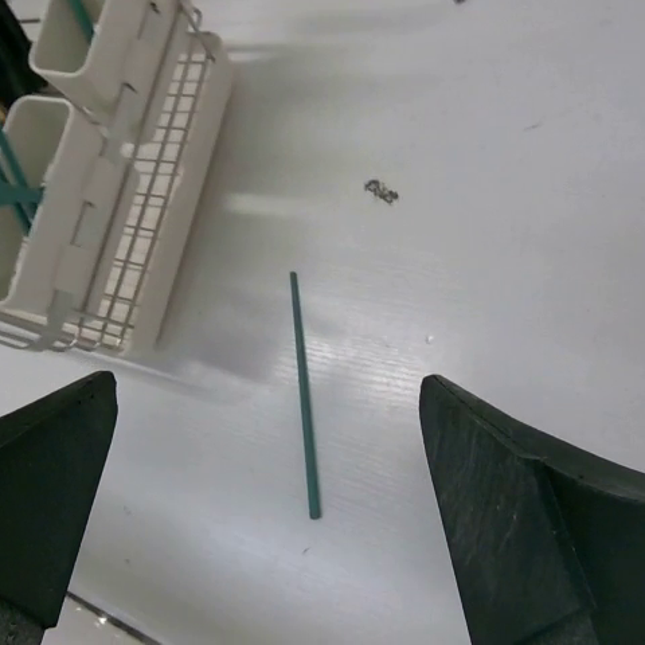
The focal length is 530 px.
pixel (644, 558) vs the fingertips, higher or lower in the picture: lower
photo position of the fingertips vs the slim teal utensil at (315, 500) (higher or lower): higher
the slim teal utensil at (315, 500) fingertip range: 26 cm
